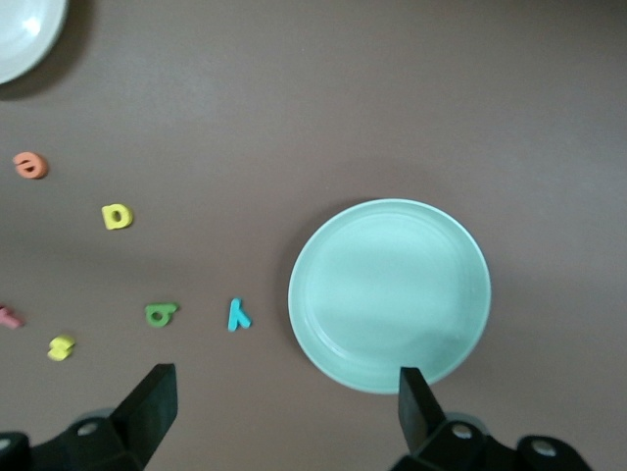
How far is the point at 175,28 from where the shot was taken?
0.355 m

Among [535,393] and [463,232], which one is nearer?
[463,232]

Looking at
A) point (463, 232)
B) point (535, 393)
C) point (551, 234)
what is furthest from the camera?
point (535, 393)

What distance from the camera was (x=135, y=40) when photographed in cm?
35.7

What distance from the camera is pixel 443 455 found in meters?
0.095

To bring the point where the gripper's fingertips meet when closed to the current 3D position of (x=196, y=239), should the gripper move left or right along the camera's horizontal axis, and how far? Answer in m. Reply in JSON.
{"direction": "left", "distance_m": 0.112}

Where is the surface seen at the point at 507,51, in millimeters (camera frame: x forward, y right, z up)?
(354, 181, 175)

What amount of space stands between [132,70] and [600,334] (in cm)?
55.0

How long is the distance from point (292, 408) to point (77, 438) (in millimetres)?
352

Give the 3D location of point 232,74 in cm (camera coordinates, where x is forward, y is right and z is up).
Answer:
(36.1, -8.0, 15.6)

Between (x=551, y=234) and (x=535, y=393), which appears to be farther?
(x=535, y=393)

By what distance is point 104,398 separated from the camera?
16.72 inches

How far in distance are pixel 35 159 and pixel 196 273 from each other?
191mm

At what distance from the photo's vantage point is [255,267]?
39.4cm

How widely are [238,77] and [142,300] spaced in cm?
25.1

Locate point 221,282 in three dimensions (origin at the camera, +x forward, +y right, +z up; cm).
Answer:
(39.8, -9.9, -4.7)

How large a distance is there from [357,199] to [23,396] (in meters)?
0.434

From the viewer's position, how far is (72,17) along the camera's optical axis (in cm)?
35.4

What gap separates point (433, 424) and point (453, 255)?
11.20 inches

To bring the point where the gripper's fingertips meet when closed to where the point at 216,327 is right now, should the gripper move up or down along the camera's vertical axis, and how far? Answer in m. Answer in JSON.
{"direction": "down", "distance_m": 0.037}

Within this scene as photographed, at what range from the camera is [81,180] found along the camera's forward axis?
0.381 meters

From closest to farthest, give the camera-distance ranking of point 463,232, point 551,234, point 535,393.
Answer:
point 463,232 → point 551,234 → point 535,393

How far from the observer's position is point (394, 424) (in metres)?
0.424

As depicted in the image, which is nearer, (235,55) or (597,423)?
(235,55)

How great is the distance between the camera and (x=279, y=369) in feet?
1.359

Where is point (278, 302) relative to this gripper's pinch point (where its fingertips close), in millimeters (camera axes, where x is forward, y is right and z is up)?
(237, -28, -9)

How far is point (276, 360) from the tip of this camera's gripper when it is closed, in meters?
0.262
